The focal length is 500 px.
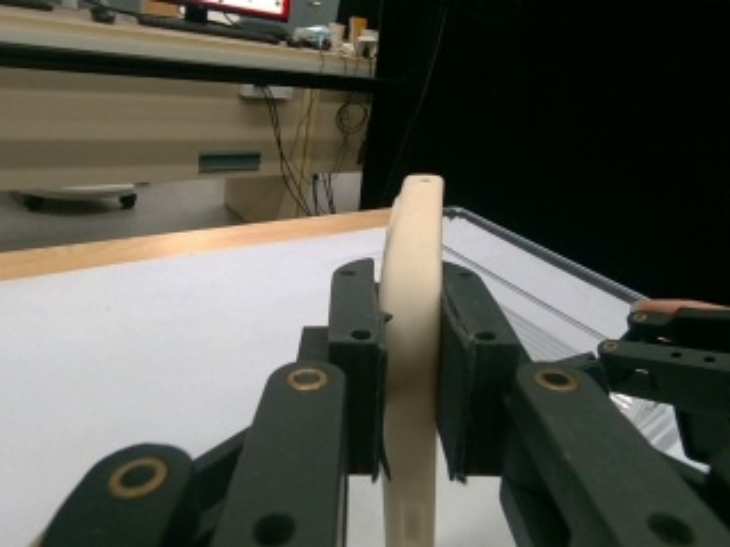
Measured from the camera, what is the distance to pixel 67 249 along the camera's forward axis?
489mm

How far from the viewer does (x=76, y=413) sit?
283 mm

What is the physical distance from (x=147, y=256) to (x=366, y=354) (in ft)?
1.54

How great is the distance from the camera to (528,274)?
1.915ft

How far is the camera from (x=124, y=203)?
2.01 m

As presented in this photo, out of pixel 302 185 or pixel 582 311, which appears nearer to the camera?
pixel 582 311

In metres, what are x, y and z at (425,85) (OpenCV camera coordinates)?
(0.178, -0.557, 1.461)

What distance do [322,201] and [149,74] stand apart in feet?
3.00

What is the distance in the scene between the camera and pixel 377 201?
165.4 centimetres

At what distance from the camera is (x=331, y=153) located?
1.79 meters

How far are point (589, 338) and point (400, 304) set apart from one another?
0.43 meters

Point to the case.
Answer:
(416, 229)

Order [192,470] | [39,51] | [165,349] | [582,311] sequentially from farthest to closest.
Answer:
[39,51], [582,311], [165,349], [192,470]

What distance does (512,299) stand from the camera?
20.39 inches

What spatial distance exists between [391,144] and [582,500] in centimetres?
157.1

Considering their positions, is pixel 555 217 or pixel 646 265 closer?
pixel 646 265

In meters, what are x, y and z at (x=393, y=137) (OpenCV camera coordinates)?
(0.088, -0.426, 1.550)

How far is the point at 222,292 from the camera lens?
0.43 m
